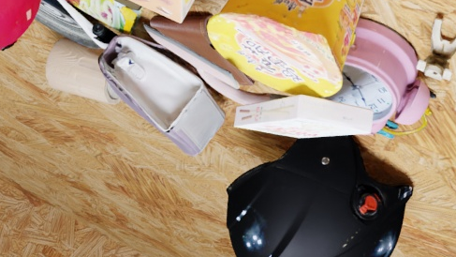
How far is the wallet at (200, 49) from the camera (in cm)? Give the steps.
Edges: (152, 17), (253, 82)
True size ≈ 15.3 cm
Size in the image = sqrt((253 - 152)^2 + (82 - 17)^2) = 120 px
Focal length ≈ 860 px
Depth = focal length * true size / size in the image = 860 * 15.3 / 120 = 109.7 cm
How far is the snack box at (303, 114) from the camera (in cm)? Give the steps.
Edges: (234, 116), (373, 116)
True size ≈ 14.5 cm
Size in the image = 373 - 234 = 139 px
Depth = focal length * true size / size in the image = 860 * 14.5 / 139 = 89.7 cm
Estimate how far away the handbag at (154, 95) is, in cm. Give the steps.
Edges: (108, 46), (214, 135)
True size ≈ 18.9 cm
Size in the image = sqrt((214 - 108)^2 + (135 - 46)^2) = 138 px
Depth = focal length * true size / size in the image = 860 * 18.9 / 138 = 117.8 cm
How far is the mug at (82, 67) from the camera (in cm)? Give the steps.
Edges: (46, 79), (119, 98)
True size ≈ 11.5 cm
Size in the image = sqrt((119 - 46)^2 + (98 - 79)^2) = 75 px
Depth = focal length * true size / size in the image = 860 * 11.5 / 75 = 131.9 cm
